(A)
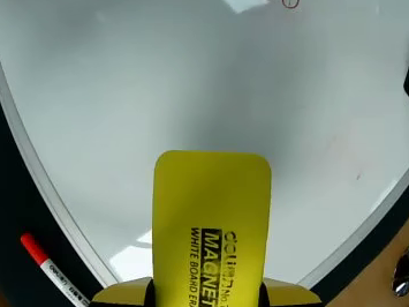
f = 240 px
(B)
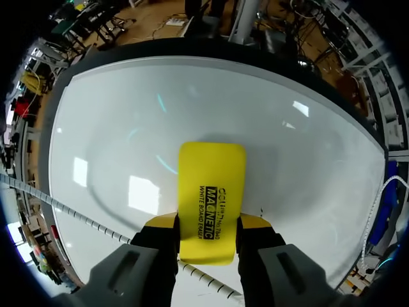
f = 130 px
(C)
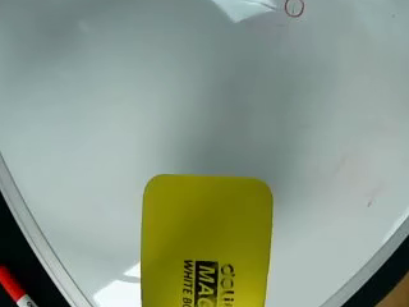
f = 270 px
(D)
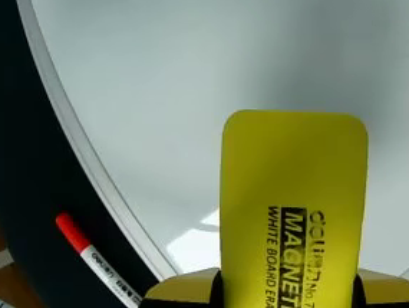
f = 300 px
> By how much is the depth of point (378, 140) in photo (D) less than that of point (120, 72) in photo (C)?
3.3 cm
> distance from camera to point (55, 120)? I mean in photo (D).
25.0 cm
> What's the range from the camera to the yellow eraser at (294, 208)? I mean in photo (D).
8.9 cm
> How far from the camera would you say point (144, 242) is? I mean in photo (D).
23.3 cm
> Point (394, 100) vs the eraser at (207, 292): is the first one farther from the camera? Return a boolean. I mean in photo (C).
True
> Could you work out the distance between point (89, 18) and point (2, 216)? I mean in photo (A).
24.7 cm
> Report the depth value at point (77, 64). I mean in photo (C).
22.7 cm
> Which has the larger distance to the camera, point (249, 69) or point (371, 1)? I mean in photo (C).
Point (371, 1)
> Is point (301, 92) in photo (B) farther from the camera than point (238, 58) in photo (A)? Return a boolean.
False
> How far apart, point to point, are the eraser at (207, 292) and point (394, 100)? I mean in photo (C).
30.3 cm
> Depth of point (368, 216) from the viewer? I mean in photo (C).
22.6 cm
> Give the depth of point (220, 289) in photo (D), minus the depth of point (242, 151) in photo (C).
-13.0 cm
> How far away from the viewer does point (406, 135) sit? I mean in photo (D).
19.1 cm
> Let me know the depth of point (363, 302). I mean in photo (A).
22.8 cm
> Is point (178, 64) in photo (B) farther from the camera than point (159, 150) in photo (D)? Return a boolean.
False
